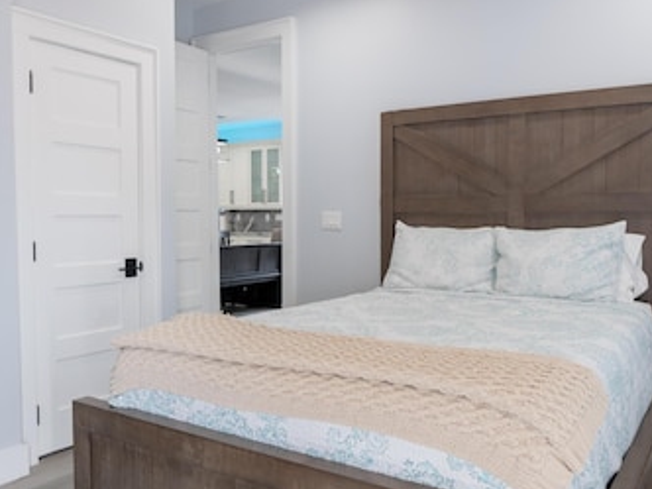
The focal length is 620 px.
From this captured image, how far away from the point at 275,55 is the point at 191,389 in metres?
4.69

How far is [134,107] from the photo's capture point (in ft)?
11.4

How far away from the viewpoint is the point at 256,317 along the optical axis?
2411 millimetres

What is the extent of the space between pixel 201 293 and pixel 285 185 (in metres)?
1.00

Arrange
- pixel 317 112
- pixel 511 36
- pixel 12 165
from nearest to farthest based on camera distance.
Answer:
1. pixel 12 165
2. pixel 511 36
3. pixel 317 112

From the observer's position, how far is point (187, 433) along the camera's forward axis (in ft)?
5.95

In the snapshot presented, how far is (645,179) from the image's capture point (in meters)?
2.99

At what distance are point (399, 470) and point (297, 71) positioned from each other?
10.9ft

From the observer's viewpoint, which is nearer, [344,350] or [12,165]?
[344,350]

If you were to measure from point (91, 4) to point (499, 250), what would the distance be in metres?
2.43

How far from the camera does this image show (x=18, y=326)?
296cm

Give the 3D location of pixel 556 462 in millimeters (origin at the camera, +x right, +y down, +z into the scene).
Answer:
(490, 461, 1282)

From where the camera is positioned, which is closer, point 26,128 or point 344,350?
point 344,350

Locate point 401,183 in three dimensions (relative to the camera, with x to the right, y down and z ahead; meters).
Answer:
(0.47, -0.37, 3.78)

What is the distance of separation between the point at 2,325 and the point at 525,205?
2639 mm

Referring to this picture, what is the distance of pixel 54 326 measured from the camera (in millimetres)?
3172

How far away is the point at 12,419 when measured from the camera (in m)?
2.95

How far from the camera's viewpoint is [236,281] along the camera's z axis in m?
6.95

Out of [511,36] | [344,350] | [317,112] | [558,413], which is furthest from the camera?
[317,112]

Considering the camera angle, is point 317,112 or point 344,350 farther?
point 317,112

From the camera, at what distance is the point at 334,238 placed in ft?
13.7

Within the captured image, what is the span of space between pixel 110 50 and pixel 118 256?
1086 millimetres

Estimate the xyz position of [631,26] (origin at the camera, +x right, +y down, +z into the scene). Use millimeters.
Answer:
(1556, -1108, 3073)
